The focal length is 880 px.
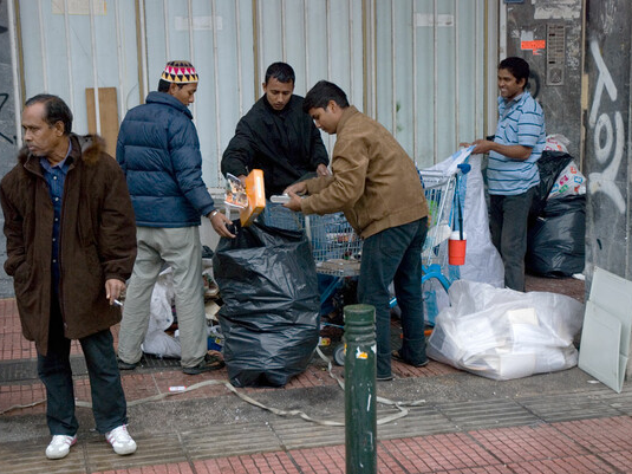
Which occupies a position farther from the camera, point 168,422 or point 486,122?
point 486,122

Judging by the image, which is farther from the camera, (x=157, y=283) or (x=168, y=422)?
(x=157, y=283)

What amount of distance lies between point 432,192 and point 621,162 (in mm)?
1339

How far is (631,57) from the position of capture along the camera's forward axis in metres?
5.11

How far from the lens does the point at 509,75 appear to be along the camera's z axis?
21.5 ft

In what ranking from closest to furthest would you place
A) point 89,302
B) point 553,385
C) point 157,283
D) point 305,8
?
1. point 89,302
2. point 553,385
3. point 157,283
4. point 305,8

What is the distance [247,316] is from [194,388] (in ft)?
1.74

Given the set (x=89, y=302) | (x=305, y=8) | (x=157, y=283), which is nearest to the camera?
(x=89, y=302)

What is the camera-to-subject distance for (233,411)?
4908 mm

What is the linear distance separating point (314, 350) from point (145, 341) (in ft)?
3.92

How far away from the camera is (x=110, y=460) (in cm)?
430

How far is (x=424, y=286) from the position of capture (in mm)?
6559

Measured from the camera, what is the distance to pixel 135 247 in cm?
431

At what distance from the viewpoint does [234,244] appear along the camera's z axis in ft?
17.9

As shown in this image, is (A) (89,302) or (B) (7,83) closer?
(A) (89,302)

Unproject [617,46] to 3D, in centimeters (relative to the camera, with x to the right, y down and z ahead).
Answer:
(178, -112, 519)

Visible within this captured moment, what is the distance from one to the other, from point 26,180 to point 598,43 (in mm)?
3430

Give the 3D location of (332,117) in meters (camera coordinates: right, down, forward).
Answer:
(0.10, -0.71, 5.25)

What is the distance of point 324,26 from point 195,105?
4.31ft

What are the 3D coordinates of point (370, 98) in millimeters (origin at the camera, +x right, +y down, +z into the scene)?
(482, -1227, 7814)

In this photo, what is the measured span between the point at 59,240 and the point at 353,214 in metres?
1.91

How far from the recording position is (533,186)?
6.82 meters

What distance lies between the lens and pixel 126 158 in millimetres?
5384
